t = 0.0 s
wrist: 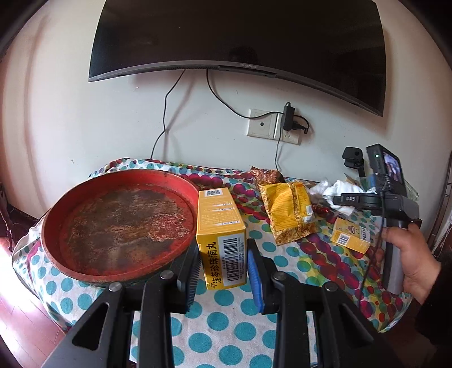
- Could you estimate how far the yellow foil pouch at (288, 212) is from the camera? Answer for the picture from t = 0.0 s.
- ~31.5 centimetres
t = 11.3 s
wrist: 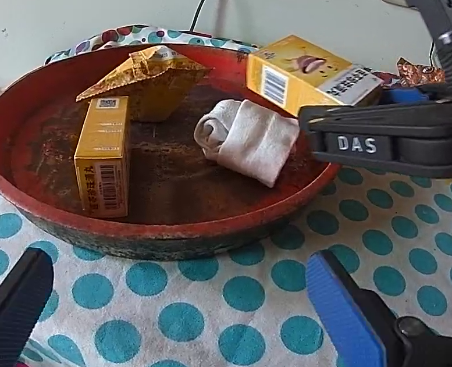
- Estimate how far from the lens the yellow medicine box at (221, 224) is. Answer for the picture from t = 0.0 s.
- ~10.6 centimetres
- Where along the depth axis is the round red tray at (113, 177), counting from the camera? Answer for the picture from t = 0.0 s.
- ~38.3 centimetres
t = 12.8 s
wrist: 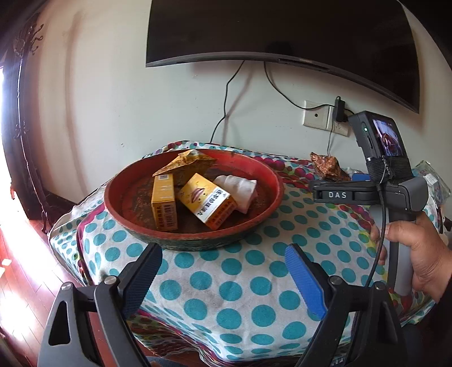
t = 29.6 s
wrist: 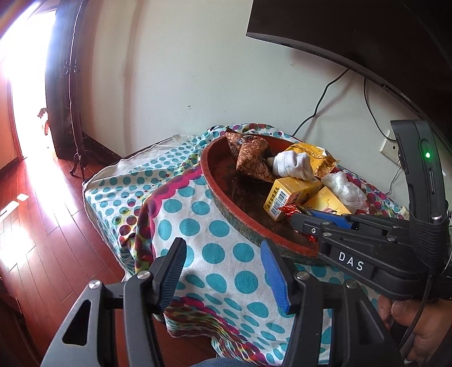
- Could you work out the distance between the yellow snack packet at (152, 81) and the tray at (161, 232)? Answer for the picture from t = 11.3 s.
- ~15.8 centimetres
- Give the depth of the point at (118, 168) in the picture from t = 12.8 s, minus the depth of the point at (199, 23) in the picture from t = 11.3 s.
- 21.0 centimetres
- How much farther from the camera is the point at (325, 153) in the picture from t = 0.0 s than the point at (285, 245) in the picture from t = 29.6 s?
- 37.5 centimetres
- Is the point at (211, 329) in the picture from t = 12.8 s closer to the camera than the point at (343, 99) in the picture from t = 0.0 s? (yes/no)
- yes
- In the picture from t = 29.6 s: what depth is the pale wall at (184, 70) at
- ~59.2 centimetres
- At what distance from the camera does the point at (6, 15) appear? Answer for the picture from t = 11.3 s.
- ~60.7 centimetres
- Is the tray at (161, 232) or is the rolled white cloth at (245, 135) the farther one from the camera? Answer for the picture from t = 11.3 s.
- the rolled white cloth
